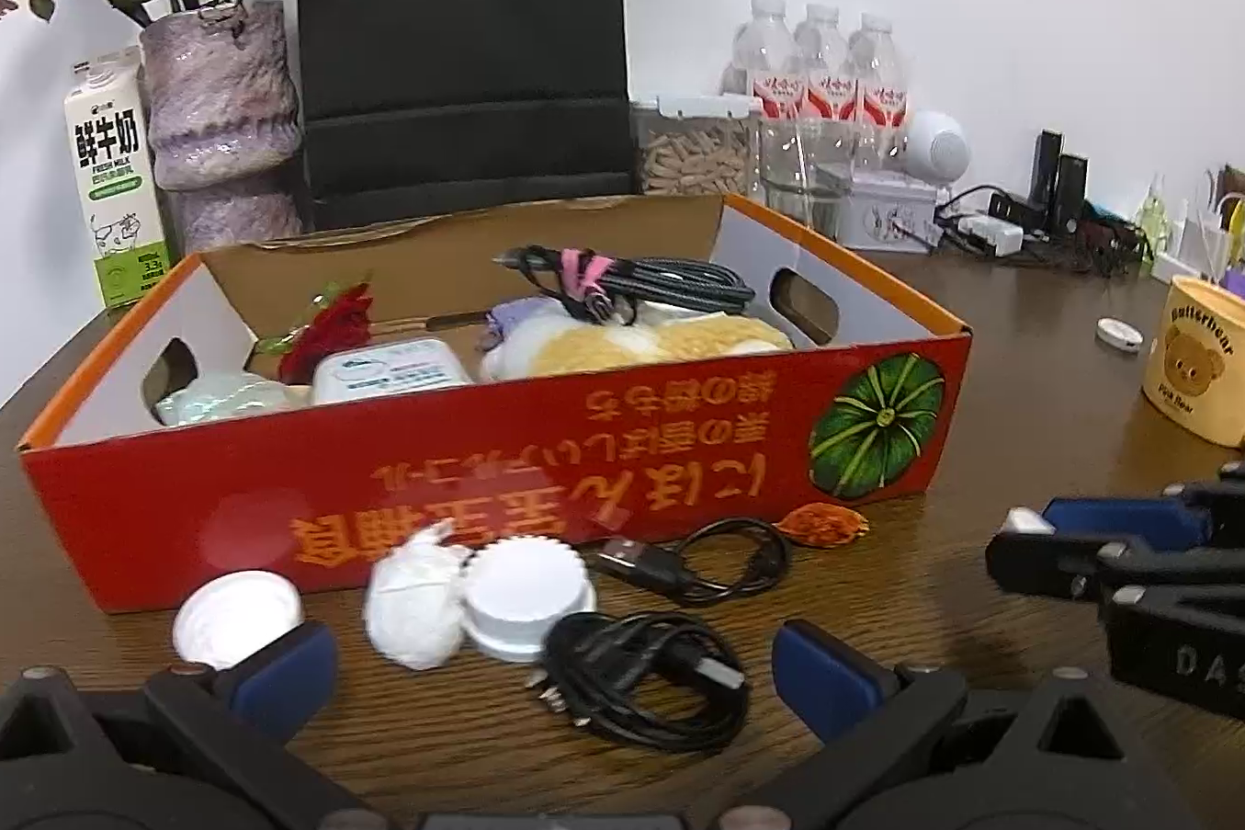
(1) If the wrist turned the camera toward the red cardboard box at pixel (x=310, y=494), would it be turning right or left?
1: left 2: right
Solution: 1
(2) If the gripper is at the image centre, which way, right or left, must it move in the image to reach the milk carton at pixel (x=105, y=105)?
1: left 2: right
Solution: 1
(3) For someone facing the lens head-on, which arm, left or right, could reach the red cardboard box at pixel (x=310, y=494) without crossing their body?
1: right 2: left
Solution: 1
